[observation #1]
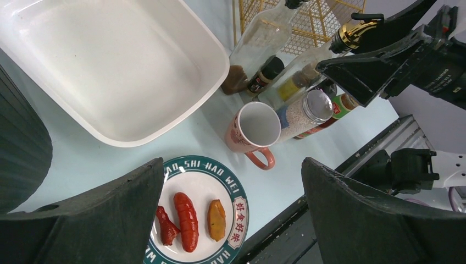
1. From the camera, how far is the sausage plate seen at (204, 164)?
17.0 inches
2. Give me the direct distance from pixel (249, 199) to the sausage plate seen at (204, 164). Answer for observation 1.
4.5 inches
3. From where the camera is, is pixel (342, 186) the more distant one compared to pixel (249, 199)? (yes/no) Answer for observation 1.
No
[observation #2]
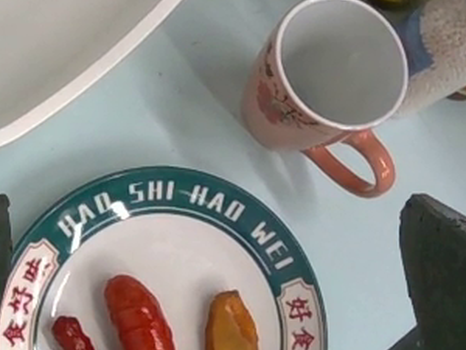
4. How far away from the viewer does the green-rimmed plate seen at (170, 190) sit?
16.4 inches
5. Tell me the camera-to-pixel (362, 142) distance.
15.3 inches
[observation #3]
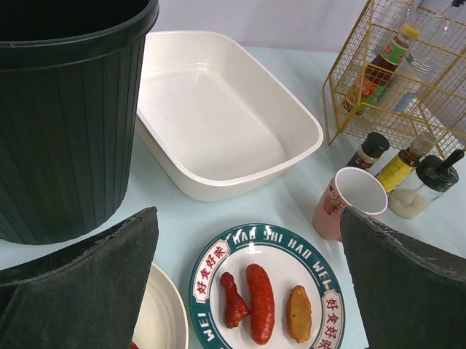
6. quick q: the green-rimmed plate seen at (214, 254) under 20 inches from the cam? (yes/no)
Yes
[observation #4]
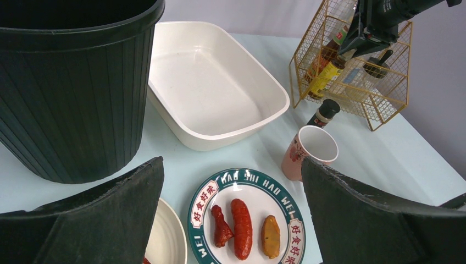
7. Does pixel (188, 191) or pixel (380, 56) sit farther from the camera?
Pixel (380, 56)
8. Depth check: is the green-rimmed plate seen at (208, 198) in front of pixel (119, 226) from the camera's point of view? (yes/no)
No
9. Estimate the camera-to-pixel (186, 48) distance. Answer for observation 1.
19.4 inches
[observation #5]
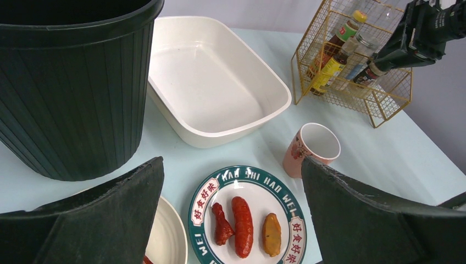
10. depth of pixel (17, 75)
7.5 inches
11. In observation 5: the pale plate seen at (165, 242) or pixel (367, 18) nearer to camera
The pale plate seen at (165, 242)
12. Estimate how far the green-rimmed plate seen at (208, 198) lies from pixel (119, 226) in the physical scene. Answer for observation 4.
12.5 inches
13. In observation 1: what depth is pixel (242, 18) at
21.9 inches
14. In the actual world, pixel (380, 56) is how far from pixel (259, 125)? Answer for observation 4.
18.2 inches
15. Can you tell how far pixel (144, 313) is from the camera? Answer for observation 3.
13.9 inches
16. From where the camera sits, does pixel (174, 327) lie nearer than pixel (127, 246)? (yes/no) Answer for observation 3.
No
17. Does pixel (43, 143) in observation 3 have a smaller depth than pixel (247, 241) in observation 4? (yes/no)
Yes
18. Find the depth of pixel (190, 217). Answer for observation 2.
16.7 inches
